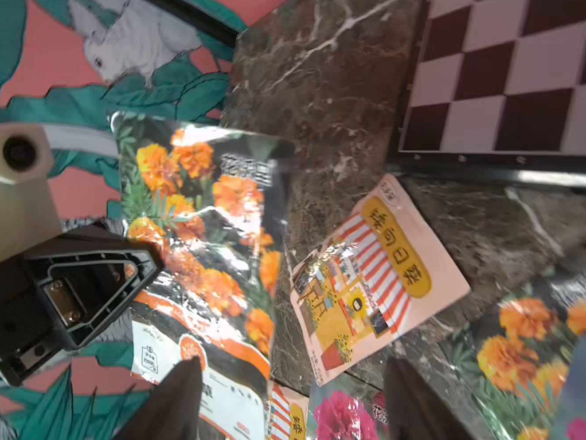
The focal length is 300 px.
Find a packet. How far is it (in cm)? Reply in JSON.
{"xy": [380, 276], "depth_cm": 25.5}
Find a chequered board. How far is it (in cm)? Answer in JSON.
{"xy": [569, 53], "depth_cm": 15.4}
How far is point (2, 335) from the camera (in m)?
0.156
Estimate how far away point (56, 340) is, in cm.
17.5
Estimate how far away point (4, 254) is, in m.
0.171
